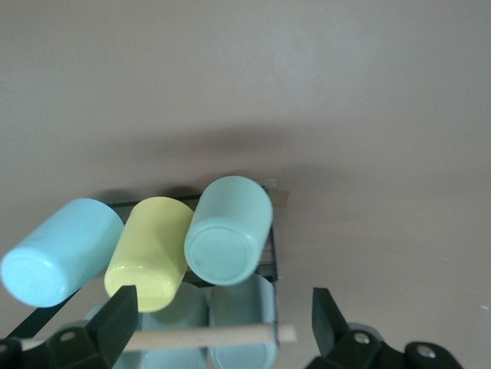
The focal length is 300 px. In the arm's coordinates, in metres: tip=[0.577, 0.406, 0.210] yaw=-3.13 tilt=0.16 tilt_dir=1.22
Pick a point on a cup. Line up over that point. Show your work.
Cup: pixel (231, 224)
Going straight down, the gripper lands at: (236, 246)
Offset right in the picture ≈ -0.003 m
Offset up in the picture ≈ 0.016 m
Picture right, in the arm's axes = (cos(yaw), sin(yaw)) = (cos(-3.13), sin(-3.13)) = (-1.000, -0.012)
Picture up, in the arm's axes = (-sin(yaw), cos(yaw)) = (0.012, -1.000)
Move = offset right × picture right + offset up × picture up = -0.003 × (-1.000, -0.012) + 0.016 × (0.012, -1.000) = (0.003, -0.016) m
New position = tip + move = (0.577, 0.406) + (0.003, -0.016) = (0.580, 0.390) m
Length of the move = √(0.003² + (-0.016)²) = 0.016 m
Lined up already (within 0.02 m)? 0.016 < 0.02, so yes
